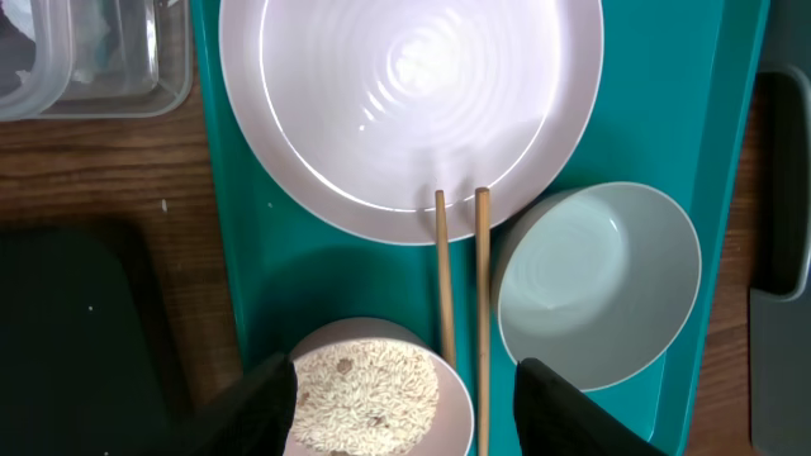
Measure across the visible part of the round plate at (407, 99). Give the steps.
True size ≈ 17.5 cm
Edges: (238, 122), (587, 122)
Size in pixels = 587 - 238 = 349 px
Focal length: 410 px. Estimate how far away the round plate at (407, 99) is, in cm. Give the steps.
Depth = focal length * true size / size in pixels = 410 * 17.5 / 349 = 20.6 cm
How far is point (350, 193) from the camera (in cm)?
21.9
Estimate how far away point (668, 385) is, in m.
0.303
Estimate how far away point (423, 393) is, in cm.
25.0
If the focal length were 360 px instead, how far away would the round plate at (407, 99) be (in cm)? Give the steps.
Depth = focal length * true size / size in pixels = 360 * 17.5 / 349 = 18.1 cm
